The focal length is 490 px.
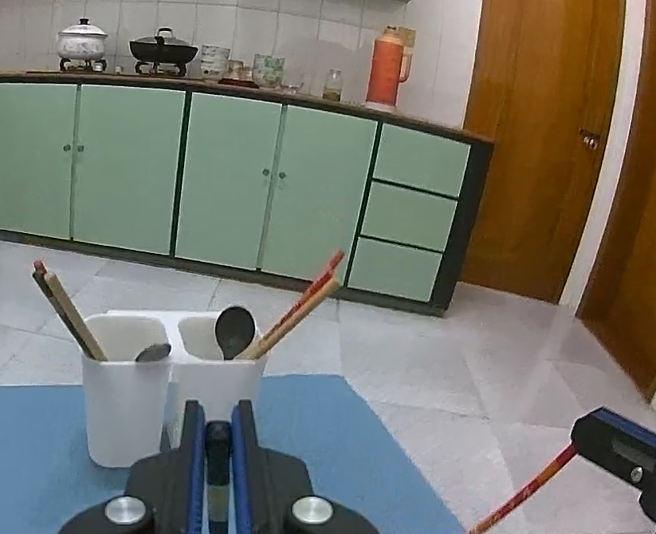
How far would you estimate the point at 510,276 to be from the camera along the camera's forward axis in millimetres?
2702

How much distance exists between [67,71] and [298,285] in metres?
1.382

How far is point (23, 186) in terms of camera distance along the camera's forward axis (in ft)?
6.062

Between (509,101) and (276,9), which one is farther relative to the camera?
(509,101)

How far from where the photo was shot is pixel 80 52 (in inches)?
72.33

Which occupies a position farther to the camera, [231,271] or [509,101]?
[509,101]

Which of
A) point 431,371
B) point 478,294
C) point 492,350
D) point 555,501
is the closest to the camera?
point 555,501

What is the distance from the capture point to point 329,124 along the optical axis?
182.2 cm

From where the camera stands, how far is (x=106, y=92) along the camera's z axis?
5.679 ft

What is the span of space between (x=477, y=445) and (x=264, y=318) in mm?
882

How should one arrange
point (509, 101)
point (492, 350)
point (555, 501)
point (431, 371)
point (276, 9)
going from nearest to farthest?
1. point (555, 501)
2. point (431, 371)
3. point (492, 350)
4. point (276, 9)
5. point (509, 101)

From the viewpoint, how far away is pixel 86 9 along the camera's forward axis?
6.747 ft

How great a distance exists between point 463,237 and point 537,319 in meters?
0.822

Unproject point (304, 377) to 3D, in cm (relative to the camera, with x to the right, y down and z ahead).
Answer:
(-2.6, 13.4, 59.2)

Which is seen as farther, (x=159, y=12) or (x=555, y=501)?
(x=159, y=12)

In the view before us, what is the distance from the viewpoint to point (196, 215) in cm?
194.0

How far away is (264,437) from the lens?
0.471 metres

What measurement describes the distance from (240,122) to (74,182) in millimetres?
760

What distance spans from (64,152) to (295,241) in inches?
41.17

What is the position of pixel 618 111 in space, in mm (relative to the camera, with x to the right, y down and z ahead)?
(1694, -873, 2322)

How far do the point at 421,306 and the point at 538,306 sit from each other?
0.975 m

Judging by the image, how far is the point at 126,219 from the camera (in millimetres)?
1934

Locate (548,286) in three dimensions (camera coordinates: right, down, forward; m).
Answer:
(1.339, 0.093, 2.735)
